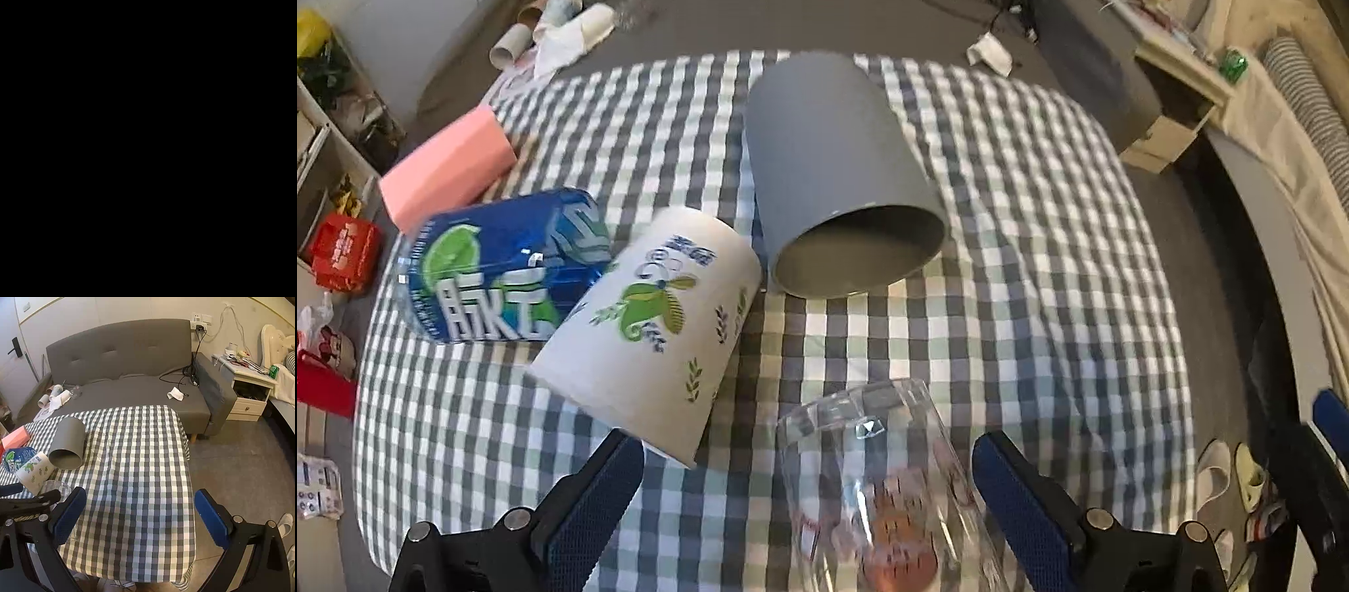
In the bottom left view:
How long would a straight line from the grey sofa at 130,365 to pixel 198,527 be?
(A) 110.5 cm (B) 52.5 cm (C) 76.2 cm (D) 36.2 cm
A
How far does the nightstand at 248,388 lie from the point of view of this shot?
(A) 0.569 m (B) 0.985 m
B
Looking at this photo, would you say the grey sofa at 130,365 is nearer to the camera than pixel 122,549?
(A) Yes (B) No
B
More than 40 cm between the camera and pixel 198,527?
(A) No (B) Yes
B
